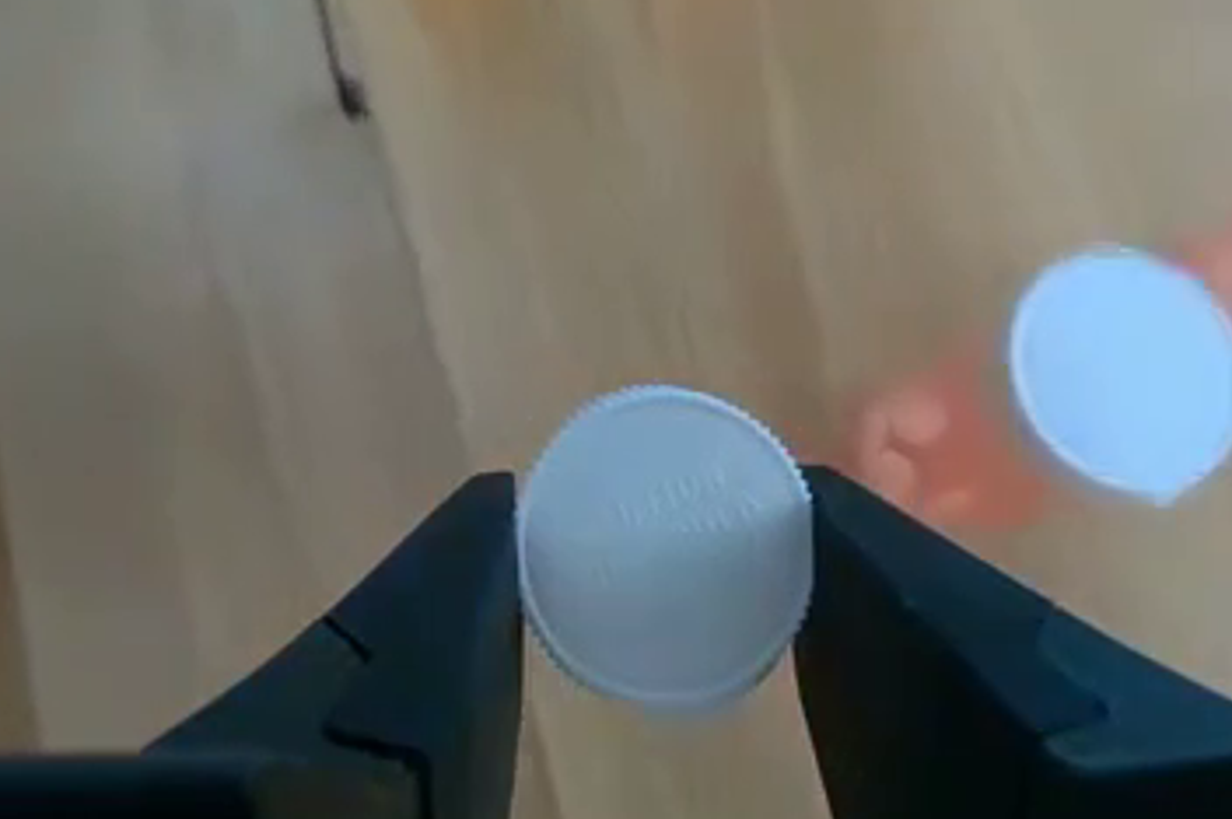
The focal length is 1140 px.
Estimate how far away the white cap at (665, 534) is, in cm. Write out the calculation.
Physical span ~ 2.6 cm
Edge pixels: (665, 390), (665, 708)
Span in the image = 708 - 390 = 318 px
Distance from the camera = focal length * physical span / span in the image = 1140 * 2.6 / 318 = 9.3 cm
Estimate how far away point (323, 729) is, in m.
0.061
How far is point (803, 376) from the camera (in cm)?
17.8
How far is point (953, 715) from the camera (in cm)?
6.8
